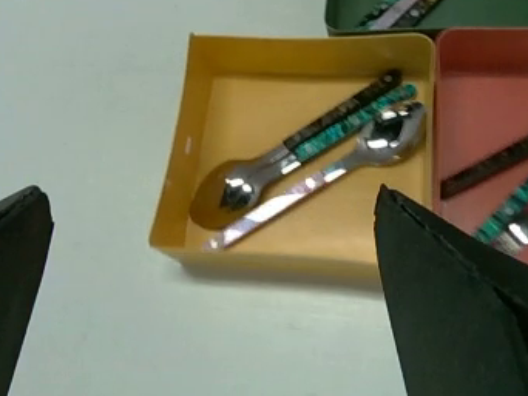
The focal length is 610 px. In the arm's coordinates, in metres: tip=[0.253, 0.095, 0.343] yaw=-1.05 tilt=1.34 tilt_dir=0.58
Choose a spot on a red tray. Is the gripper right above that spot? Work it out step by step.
Red tray: pixel (499, 87)
Where the gripper would land: (343, 349)
Gap right in the picture: about 0.140 m
Gap up in the picture: about 0.200 m
Picture right, in the arm's axes = (cos(yaw), sin(yaw)) = (cos(-1.05), sin(-1.05)) = (0.498, -0.867)
Picture up, in the arm's axes = (-sin(yaw), cos(yaw)) = (0.867, 0.498)
Move = gap right * picture right + gap up * picture up = 0.140 * (0.498, -0.867) + 0.200 * (0.867, 0.498) = (0.243, -0.022) m
Target = tip + move = (0.253, 0.095) + (0.243, -0.022) = (0.496, 0.073) m
Length of the move = sqrt(0.243^2 + (-0.022)^2) = 0.244 m
Lined up (within 0.02 m)? 0.244 >= 0.02, so no
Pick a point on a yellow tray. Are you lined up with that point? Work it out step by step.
Yellow tray: pixel (236, 102)
Where the gripper would land: (343, 349)
Gap right in the picture: about -0.081 m
Gap up in the picture: about 0.212 m
Picture right, in the arm's axes = (cos(yaw), sin(yaw)) = (cos(-1.05), sin(-1.05)) = (0.498, -0.867)
Picture up, in the arm's axes = (-sin(yaw), cos(yaw)) = (0.867, 0.498)
Move = gap right * picture right + gap up * picture up = -0.081 * (0.498, -0.867) + 0.212 * (0.867, 0.498) = (0.143, 0.176) m
Target = tip + move = (0.253, 0.095) + (0.143, 0.176) = (0.396, 0.271) m
Length of the move = sqrt(0.143^2 + 0.176^2) = 0.227 m
Lined up (within 0.02 m)? 0.227 >= 0.02, so no
